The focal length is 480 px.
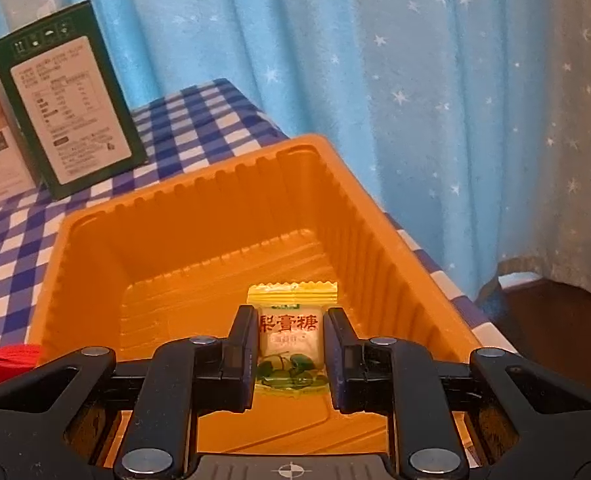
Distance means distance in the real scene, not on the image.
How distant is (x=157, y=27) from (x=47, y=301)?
23.32 inches

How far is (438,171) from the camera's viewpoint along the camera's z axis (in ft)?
3.010

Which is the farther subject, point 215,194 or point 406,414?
point 215,194

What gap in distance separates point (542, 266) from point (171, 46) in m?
1.030

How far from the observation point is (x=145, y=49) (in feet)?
2.507

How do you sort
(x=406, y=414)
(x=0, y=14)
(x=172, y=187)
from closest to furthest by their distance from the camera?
(x=406, y=414), (x=172, y=187), (x=0, y=14)

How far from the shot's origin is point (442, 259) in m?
1.052

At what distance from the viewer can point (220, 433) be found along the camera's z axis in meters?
0.250

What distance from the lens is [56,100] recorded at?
1.558ft

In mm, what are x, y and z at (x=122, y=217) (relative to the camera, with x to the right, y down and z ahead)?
(-129, -16, 353)

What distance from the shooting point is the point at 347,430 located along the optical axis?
237mm

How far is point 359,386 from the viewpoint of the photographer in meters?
0.095

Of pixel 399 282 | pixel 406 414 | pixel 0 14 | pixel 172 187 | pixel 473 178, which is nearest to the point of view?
pixel 406 414

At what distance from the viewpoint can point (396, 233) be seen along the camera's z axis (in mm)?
251

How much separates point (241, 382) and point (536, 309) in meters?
1.254

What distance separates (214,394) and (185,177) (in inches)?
11.15

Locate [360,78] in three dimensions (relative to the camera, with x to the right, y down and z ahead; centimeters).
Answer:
(11.5, -28.4, 83.4)

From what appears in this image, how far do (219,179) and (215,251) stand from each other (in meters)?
0.057

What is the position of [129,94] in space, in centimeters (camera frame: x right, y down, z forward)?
(-28.8, -24.7, 79.0)

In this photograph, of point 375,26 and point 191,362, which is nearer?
point 191,362

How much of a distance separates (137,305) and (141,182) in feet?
0.643

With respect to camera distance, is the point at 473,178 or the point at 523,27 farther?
the point at 473,178

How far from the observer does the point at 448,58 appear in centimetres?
78.6
